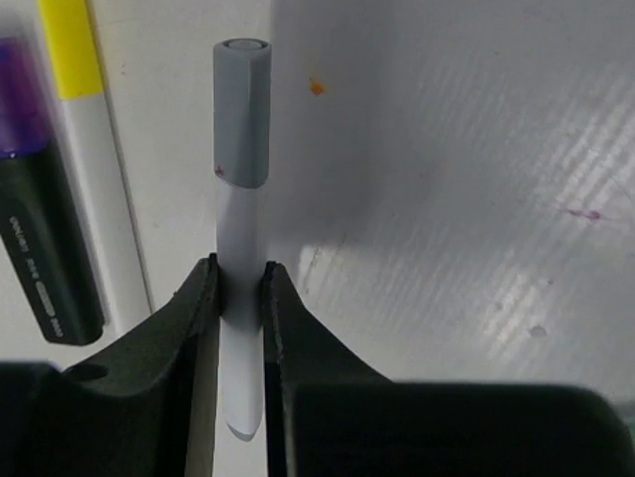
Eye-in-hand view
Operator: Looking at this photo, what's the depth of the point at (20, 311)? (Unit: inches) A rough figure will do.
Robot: The distance between the lens and the point at (20, 311) is 8 inches.
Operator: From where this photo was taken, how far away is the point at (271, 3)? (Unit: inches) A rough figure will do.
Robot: In camera coordinates, the point at (271, 3) has a depth of 5 inches.
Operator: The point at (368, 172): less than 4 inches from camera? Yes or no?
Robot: no
